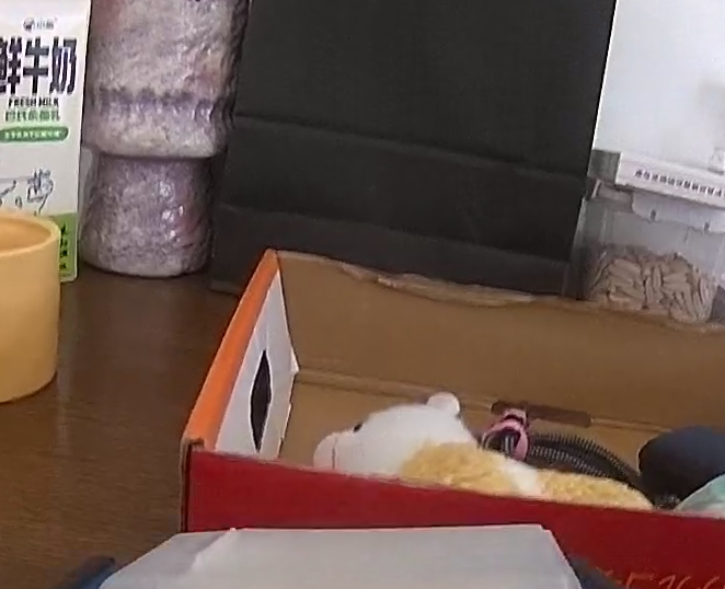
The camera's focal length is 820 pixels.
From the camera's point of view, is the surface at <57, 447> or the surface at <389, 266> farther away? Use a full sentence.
Between the surface at <389, 266> and the surface at <57, 447>, the more distant from the lens is the surface at <389, 266>.
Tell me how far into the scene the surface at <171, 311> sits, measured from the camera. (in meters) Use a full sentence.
The estimated depth of the surface at <171, 311> from the camera is 0.541 m.
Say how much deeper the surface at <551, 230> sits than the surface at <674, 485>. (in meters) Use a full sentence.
How much farther the surface at <551, 230> is than the surface at <674, 485> from the camera: 0.229 m.
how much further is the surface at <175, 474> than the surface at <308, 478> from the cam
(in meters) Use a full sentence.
Relative to the surface at <308, 478>, the surface at <175, 474> is further back by 0.122 m.
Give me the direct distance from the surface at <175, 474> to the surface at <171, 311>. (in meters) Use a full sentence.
The distance of the surface at <175, 474> from the surface at <171, 311> is about 0.219 m.
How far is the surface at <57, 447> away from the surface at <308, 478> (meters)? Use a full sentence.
The surface at <57, 447> and the surface at <308, 478> are 0.175 m apart.
